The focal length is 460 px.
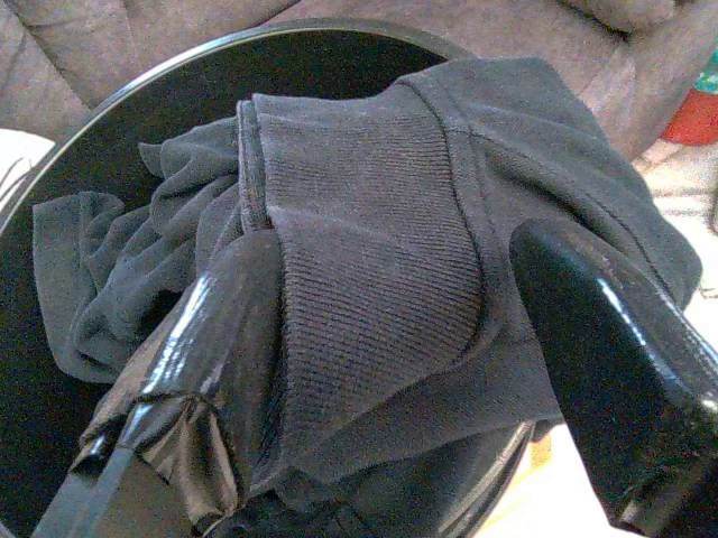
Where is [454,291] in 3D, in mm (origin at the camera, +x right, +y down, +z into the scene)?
(22, 6, 105)

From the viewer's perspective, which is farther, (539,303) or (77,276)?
(77,276)

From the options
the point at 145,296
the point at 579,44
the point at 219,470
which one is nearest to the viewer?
the point at 219,470

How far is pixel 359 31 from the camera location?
0.840 ft

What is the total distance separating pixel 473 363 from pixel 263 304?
60mm

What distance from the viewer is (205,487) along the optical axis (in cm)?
6.5

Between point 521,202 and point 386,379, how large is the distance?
0.066 m

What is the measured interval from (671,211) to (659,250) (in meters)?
0.993

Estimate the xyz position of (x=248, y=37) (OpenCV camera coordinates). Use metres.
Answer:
(-0.064, -0.132, 0.262)

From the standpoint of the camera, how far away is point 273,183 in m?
0.115

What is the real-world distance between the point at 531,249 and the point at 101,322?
204mm

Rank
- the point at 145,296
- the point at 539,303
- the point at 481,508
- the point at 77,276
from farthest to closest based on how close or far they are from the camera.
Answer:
the point at 77,276 > the point at 145,296 > the point at 481,508 > the point at 539,303

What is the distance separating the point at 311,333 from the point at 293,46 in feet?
0.774

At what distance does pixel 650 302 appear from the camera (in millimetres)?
66

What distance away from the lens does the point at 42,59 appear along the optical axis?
28.83 inches

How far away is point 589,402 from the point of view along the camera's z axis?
74 millimetres

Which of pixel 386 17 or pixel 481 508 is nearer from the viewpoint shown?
pixel 481 508

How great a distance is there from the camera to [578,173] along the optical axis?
13.9cm

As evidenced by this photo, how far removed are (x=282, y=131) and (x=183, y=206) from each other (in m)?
0.078

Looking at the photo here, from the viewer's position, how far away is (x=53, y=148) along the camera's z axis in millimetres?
256

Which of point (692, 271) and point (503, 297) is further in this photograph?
point (692, 271)

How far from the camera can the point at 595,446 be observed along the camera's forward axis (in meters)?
0.072

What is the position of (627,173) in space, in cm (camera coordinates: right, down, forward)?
(8.8, -3.0, 14.9)
